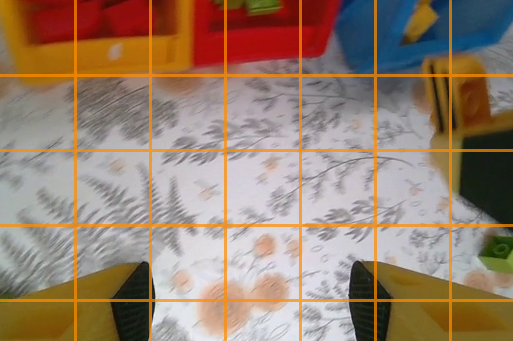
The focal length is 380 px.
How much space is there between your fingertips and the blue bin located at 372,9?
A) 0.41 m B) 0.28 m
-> B
